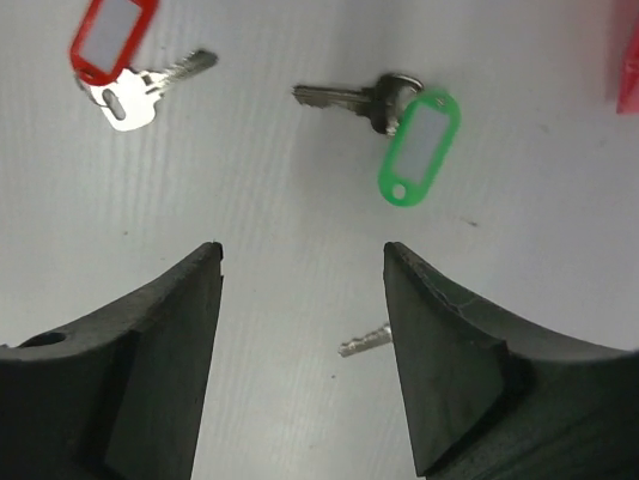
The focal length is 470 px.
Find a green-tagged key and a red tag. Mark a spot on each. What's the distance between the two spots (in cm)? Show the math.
Green-tagged key: pixel (430, 123), depth ≈ 18.4 cm
Red tag: pixel (123, 5), depth ≈ 17.6 cm
Difference in the image plane ≈ 12.6 cm
Depth difference = 18.4 - 17.6 = 0.8 cm
Total distance = sqrt(difference in the image plane^2 + depth difference^2) = sqrt(12.6^2 + 0.8^2) = 12.6 cm
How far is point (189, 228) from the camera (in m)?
0.214
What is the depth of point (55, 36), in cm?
18.2
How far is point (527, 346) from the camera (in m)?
0.070
